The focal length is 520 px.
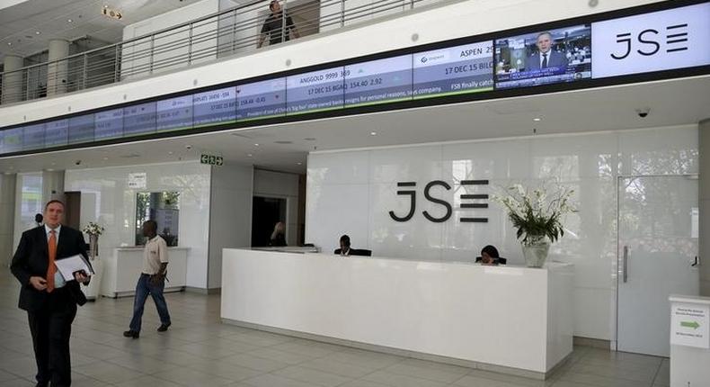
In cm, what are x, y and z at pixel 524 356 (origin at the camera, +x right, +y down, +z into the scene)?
(186, 179, 576)

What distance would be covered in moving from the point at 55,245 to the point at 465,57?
179 inches

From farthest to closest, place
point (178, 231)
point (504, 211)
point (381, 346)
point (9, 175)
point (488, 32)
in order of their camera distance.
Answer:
1. point (9, 175)
2. point (178, 231)
3. point (504, 211)
4. point (381, 346)
5. point (488, 32)

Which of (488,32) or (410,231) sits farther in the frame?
(410,231)

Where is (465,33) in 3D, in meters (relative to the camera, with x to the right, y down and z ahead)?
(1.24, -1.79, 5.86)

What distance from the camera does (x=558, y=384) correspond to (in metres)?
5.55

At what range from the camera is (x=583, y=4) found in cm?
515

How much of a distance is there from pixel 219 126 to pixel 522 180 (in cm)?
491

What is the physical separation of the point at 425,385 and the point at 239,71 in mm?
5360

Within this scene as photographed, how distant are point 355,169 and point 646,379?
19.6 feet

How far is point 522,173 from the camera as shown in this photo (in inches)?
326

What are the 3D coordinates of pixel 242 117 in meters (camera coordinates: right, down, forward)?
(-1.74, -1.17, 8.06)

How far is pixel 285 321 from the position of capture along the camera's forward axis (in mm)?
7664

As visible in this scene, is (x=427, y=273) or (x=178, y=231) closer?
(x=427, y=273)

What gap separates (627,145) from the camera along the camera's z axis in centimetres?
752

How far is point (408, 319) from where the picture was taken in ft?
21.4

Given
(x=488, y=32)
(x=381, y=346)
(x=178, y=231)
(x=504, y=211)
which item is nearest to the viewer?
(x=488, y=32)

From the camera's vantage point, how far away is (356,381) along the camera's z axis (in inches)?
217

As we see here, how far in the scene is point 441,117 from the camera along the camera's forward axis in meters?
6.88

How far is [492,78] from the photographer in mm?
5688

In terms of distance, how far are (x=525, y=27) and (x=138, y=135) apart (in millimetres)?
7201

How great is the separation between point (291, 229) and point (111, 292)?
5453 mm

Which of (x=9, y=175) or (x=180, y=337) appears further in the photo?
(x=9, y=175)
